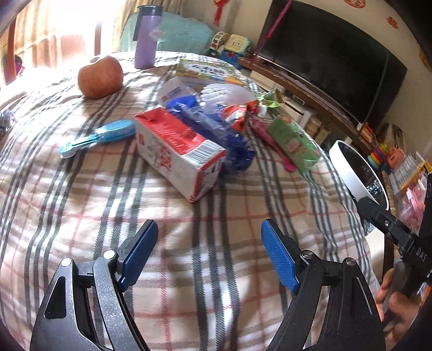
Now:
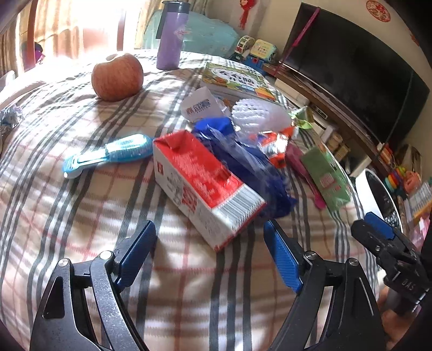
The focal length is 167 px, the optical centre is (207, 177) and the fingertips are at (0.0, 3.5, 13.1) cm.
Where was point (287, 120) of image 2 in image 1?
[250, 98]
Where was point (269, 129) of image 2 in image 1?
[231, 104]
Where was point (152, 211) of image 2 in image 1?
[136, 177]
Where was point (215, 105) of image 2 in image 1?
[186, 91]
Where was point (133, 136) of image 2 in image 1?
[118, 121]
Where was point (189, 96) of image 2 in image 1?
[163, 87]
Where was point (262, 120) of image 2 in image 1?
[225, 98]
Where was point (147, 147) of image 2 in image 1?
[130, 128]
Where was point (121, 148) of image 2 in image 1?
[108, 130]
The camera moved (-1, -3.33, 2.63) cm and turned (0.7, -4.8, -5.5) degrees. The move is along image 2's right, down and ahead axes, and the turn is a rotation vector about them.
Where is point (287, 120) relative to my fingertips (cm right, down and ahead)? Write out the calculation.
Match in image 1: (250, 98)
Lens distortion: too large to triangulate
Depth by eye ≈ 18.0 cm
Right of the camera ≈ 9.8 cm
Down from the camera ≈ -7.0 cm
Offset = (right, down, depth) − fingertips = (9.8, -7.0, 18.0) − (0.0, 3.5, 13.1) = (9.8, -10.5, 4.9) cm
Between the fingers? no
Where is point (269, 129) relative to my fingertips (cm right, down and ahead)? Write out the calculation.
Match in image 1: (231, 104)
Lens distortion: too large to triangulate
Depth by eye ≈ 16.6 cm
Right of the camera ≈ 6.6 cm
Down from the camera ≈ -5.2 cm
Offset = (right, down, depth) − fingertips = (6.6, -5.2, 16.6) − (0.0, 3.5, 13.1) = (6.6, -8.7, 3.5) cm
Between the fingers? no
